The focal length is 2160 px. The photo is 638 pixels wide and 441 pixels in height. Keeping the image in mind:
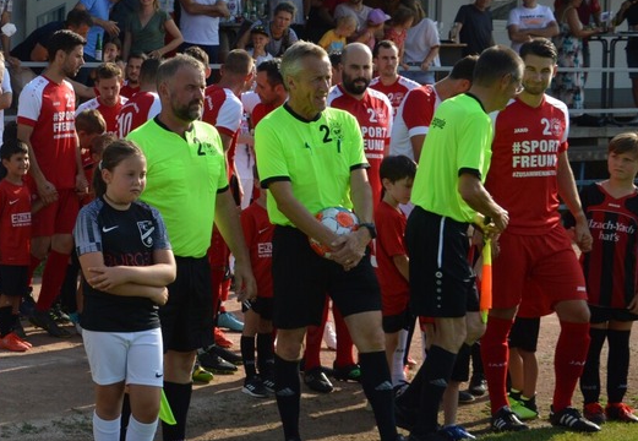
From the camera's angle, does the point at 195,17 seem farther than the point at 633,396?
Yes

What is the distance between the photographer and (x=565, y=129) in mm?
13245

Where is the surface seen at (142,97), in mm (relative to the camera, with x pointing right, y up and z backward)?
(-1213, 847, -14849)

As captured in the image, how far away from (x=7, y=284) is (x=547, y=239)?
462cm

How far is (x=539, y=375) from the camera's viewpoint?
15.3m

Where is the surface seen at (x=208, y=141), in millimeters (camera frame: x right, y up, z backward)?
(-565, 405, -11069)

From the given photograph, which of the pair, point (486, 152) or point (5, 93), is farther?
point (5, 93)

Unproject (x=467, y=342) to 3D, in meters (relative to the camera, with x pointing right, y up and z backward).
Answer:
(0.84, -0.69, -12.25)

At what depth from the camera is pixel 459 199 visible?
11.7 m

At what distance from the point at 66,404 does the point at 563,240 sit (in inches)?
125

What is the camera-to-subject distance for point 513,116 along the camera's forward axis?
42.3ft

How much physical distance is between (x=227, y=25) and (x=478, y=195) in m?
15.2

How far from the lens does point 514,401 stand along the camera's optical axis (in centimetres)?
1350

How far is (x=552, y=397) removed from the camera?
14152 mm

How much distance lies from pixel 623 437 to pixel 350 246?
2.51m

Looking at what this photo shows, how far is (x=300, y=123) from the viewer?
11247 millimetres

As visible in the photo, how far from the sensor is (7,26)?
21465mm

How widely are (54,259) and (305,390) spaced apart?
3.00 metres

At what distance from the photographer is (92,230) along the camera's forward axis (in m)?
9.83

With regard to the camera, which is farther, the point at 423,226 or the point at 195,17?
the point at 195,17

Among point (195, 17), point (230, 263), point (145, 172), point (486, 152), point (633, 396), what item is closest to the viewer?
point (145, 172)

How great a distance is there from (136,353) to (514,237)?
3.61 metres

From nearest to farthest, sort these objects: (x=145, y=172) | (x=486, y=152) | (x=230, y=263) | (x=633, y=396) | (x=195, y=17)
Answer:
(x=145, y=172)
(x=486, y=152)
(x=633, y=396)
(x=230, y=263)
(x=195, y=17)
